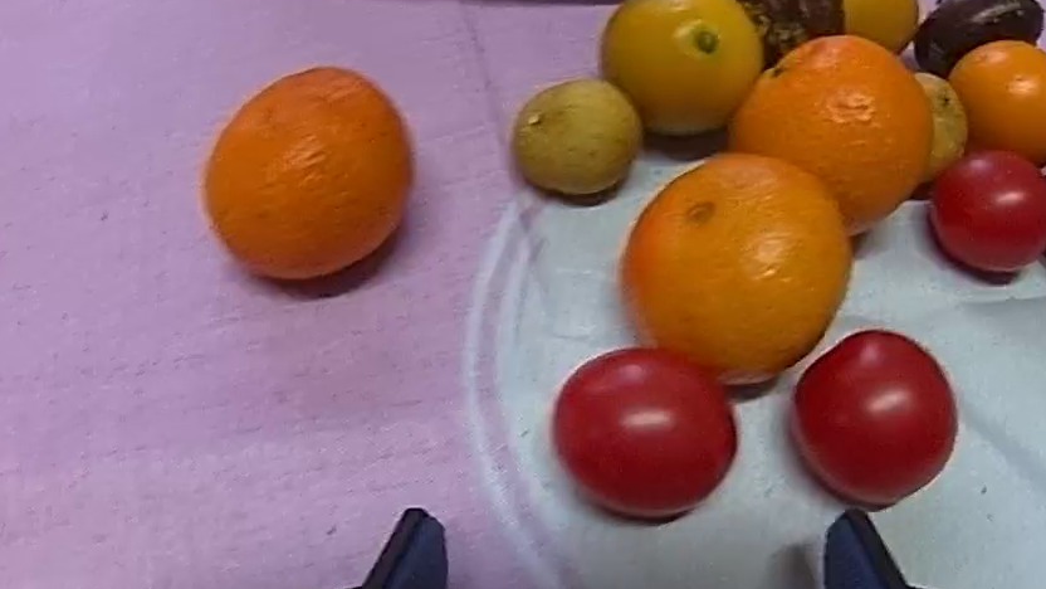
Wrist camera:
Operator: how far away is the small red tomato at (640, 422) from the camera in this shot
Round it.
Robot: 0.12 m, roughly.
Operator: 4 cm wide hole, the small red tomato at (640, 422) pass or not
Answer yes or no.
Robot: yes
